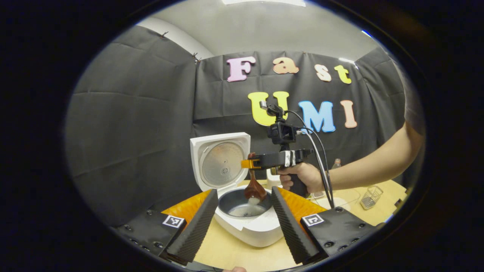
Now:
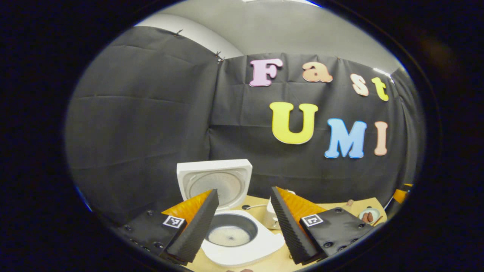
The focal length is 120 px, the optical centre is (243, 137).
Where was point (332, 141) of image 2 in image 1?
[305, 119]
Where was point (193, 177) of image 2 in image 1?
[206, 149]
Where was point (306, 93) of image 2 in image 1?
[278, 83]
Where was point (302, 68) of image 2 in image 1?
[273, 63]
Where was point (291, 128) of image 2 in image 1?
[268, 113]
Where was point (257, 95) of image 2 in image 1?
[235, 88]
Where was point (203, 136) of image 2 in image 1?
[190, 131]
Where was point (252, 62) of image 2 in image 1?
[228, 61]
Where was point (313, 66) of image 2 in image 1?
[281, 61]
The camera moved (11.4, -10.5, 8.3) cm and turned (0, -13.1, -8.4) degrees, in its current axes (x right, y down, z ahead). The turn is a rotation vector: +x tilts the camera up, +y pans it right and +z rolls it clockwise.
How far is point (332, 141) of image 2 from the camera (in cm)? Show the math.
Same point in image 1: (305, 119)
Lens distortion: too large to triangulate
Estimated depth ~ 69.3 cm
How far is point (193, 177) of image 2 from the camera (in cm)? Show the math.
Same point in image 1: (206, 149)
Lens distortion: too large to triangulate
Estimated depth ~ 32.3 cm
